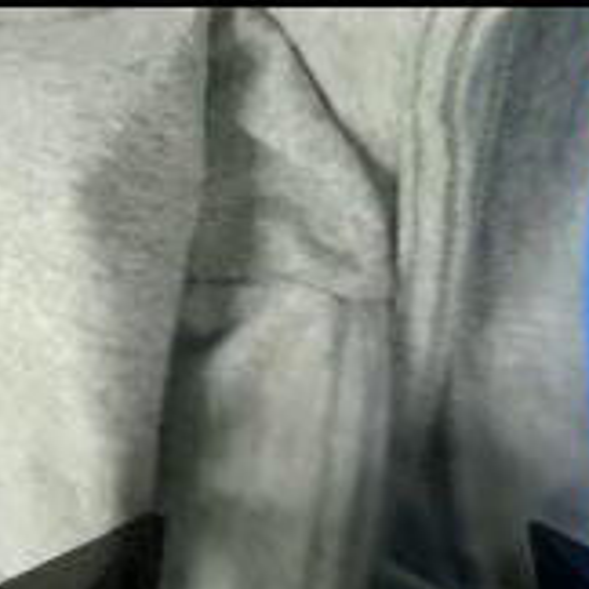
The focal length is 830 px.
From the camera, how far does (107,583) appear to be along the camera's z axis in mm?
130

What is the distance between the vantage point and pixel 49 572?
0.412ft

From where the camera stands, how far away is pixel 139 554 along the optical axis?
14.5cm

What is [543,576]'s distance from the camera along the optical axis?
5.94 inches
